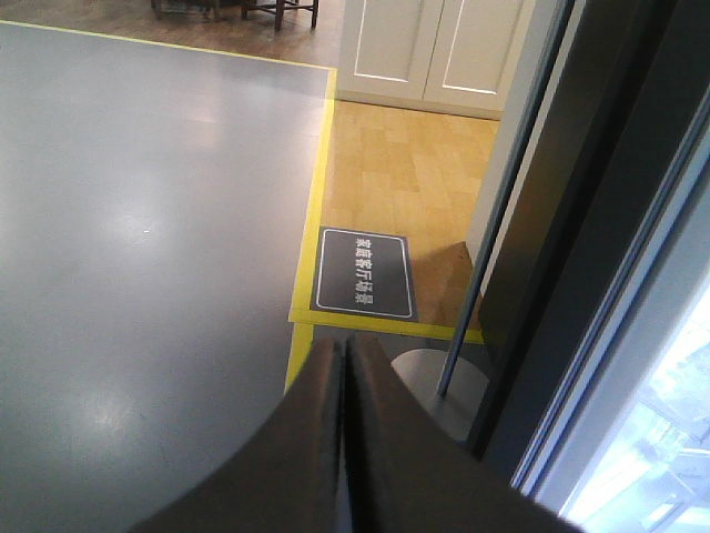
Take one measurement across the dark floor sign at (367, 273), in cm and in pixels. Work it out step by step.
True span ≈ 29.1 cm
Opposite edges: (318, 268), (410, 279)
Span in pixels = sqrt((410 - 318)^2 + (279 - 268)^2) = 93 px
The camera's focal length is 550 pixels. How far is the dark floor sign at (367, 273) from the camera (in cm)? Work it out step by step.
Distance = focal length * true span / span in pixels = 550 * 29.1 / 93 = 172.1 cm
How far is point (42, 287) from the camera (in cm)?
149.7
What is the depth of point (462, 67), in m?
3.028
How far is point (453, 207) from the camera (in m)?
2.149
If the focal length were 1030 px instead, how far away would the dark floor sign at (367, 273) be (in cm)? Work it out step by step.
Distance = focal length * true span / span in pixels = 1030 * 29.1 / 93 = 322.3 cm
